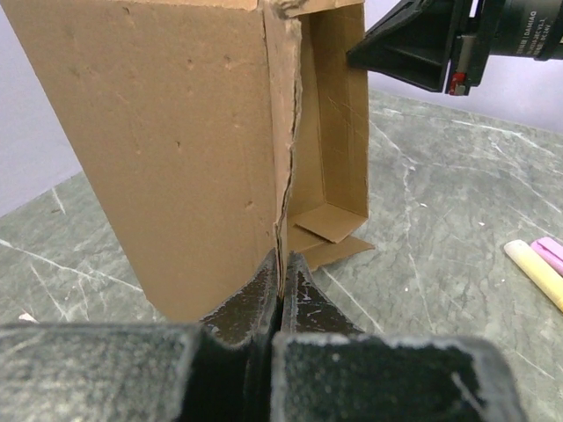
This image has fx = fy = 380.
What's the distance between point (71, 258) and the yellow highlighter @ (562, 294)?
Approx. 0.486 metres.
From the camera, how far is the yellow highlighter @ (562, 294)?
Approx. 0.324 metres.
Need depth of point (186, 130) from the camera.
Approx. 0.176 metres.
